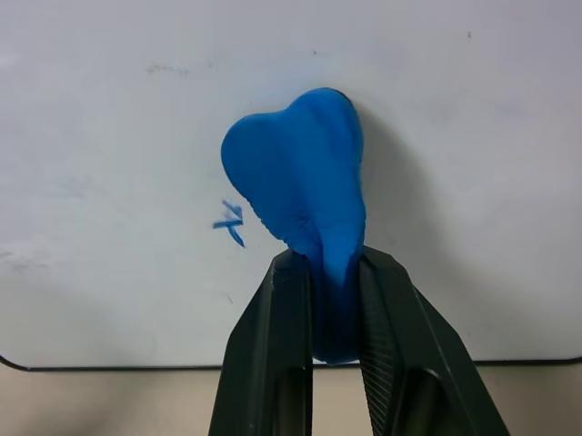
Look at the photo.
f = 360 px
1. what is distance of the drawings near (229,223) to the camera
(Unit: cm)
12.3
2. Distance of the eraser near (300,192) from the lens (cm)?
9.1
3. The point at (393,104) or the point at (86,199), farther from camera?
point at (86,199)
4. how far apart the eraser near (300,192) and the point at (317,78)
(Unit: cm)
2.9
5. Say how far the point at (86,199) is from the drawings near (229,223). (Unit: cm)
4.9
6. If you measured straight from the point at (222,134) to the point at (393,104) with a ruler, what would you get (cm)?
4.8
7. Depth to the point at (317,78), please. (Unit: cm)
9.0
